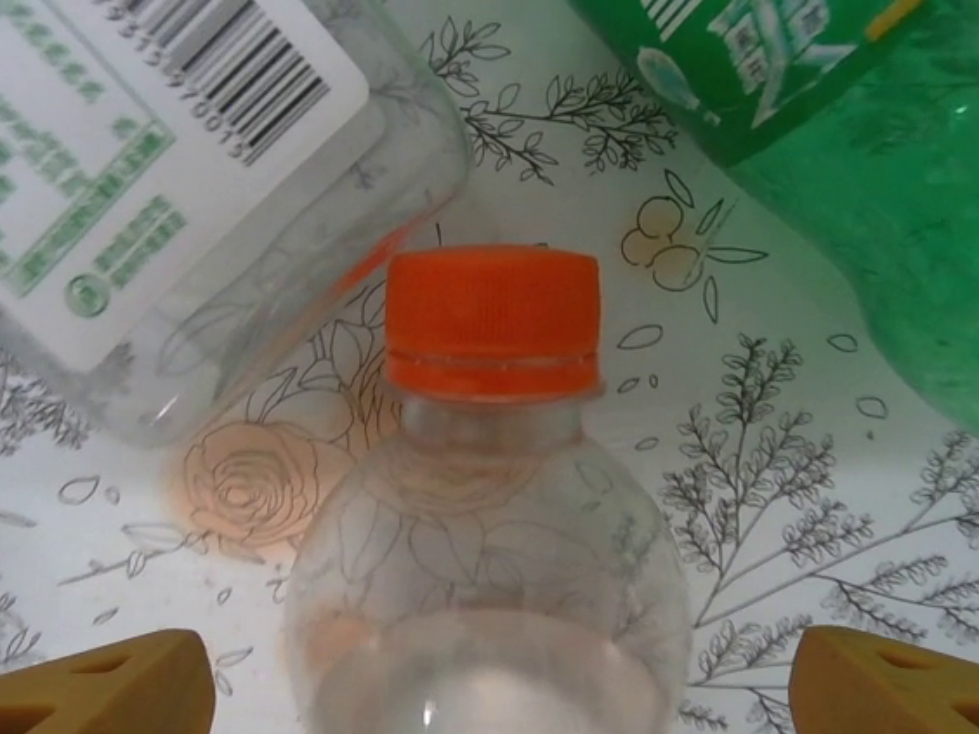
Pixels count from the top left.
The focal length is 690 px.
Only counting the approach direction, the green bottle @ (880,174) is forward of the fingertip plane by 17 mm.
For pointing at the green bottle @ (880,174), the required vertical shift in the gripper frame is up.
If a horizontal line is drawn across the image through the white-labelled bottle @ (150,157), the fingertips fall below it.
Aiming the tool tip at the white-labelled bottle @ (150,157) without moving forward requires 41 mm left and 64 mm up.
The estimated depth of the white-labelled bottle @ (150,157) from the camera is 79 mm.
